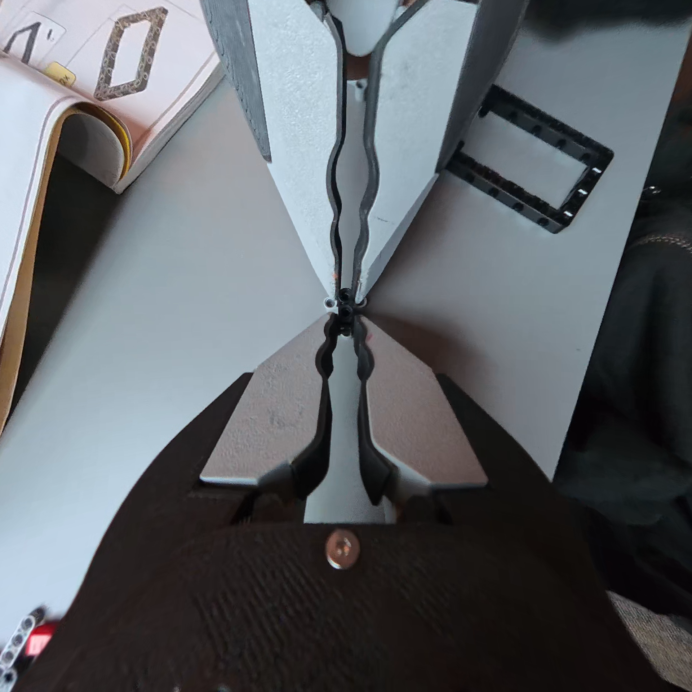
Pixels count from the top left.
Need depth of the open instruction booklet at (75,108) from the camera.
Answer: About 13.4 cm
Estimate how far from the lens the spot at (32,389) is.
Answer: About 16.0 cm
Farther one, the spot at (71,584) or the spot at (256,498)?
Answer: The spot at (71,584)
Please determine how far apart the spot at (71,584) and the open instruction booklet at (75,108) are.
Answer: About 23.1 cm
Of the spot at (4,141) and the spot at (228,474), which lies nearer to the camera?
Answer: The spot at (228,474)
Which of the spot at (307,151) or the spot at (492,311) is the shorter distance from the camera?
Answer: The spot at (307,151)
